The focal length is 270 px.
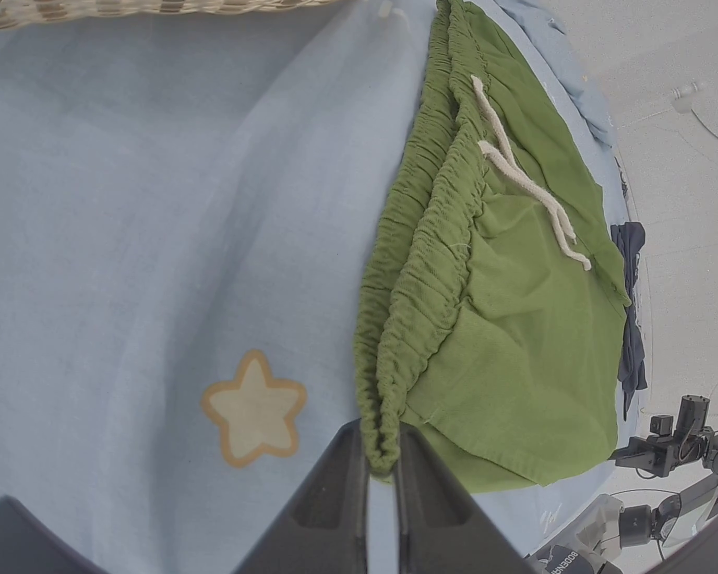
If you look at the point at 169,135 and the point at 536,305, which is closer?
the point at 169,135

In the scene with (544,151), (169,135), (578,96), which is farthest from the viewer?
(578,96)

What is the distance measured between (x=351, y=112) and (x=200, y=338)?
11.6 cm

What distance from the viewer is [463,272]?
108 millimetres

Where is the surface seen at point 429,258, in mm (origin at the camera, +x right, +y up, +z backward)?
(27, 11, -100)

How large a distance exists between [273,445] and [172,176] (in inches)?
3.73

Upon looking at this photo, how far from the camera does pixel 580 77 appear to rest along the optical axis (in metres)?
0.460

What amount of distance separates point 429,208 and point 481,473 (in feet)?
0.434

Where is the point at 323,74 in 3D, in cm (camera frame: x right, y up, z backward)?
(-1.9, 10.2, -10.9)

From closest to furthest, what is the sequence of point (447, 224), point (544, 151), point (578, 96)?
point (447, 224) → point (544, 151) → point (578, 96)

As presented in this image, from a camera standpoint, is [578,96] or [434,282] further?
[578,96]

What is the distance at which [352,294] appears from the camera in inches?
4.15

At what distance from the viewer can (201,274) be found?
78mm

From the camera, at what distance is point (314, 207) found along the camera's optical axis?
4.01 inches

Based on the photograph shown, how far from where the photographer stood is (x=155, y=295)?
70mm

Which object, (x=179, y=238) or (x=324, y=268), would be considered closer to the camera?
(x=179, y=238)

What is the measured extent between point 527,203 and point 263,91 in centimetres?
15.0

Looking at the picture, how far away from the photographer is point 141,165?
0.070 meters

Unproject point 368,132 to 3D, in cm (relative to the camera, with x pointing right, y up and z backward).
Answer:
(0.4, 7.5, -11.9)

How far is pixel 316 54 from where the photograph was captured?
0.108m

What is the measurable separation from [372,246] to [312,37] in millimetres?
114

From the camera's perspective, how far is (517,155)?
163 mm

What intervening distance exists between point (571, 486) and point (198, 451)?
0.364 meters
